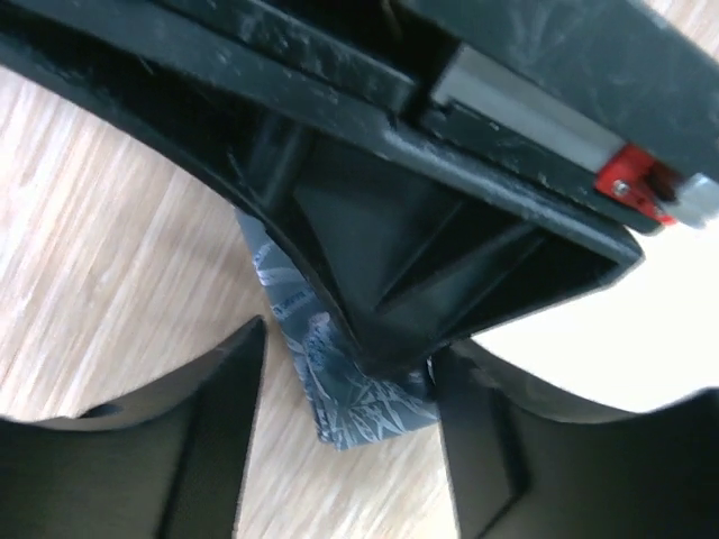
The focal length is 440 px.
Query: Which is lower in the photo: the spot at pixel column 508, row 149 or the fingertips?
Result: the fingertips
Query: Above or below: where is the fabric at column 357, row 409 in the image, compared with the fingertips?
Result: below
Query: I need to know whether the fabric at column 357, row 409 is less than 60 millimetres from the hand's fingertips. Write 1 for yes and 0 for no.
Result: 1
